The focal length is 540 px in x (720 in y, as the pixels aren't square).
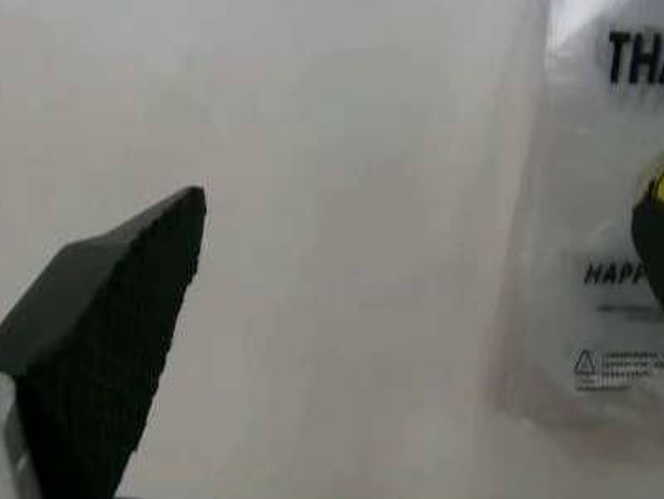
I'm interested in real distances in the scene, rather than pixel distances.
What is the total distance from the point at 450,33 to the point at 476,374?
0.254 m

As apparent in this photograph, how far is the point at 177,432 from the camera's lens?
1.937 feet

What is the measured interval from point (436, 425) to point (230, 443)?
0.718 ft

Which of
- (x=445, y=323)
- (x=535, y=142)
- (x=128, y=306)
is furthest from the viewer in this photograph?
(x=445, y=323)

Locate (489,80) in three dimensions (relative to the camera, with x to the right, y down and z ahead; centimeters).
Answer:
(13.7, -11.0, 45.0)

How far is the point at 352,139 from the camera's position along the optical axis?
0.477m

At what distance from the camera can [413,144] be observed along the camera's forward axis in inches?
18.60

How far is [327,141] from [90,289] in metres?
0.398

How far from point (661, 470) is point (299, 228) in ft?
1.408

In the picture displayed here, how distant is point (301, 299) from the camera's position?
53.0 centimetres

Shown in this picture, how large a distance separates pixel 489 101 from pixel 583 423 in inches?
9.16

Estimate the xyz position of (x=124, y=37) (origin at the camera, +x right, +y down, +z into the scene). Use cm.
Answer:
(-17.7, -13.7, 46.7)

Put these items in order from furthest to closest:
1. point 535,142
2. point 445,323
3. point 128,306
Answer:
point 445,323 > point 535,142 > point 128,306

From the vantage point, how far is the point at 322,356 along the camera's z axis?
54.7 cm

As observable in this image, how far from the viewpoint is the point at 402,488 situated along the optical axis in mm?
590

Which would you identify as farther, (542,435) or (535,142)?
(542,435)

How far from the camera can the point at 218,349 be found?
1.819ft

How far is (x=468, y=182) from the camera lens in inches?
18.85

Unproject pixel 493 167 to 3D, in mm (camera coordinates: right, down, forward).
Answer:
(146, -56, 473)

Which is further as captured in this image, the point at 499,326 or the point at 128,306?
the point at 499,326

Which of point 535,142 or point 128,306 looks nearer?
point 128,306

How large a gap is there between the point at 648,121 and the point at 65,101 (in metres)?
0.500

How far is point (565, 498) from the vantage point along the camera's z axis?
1.894 feet
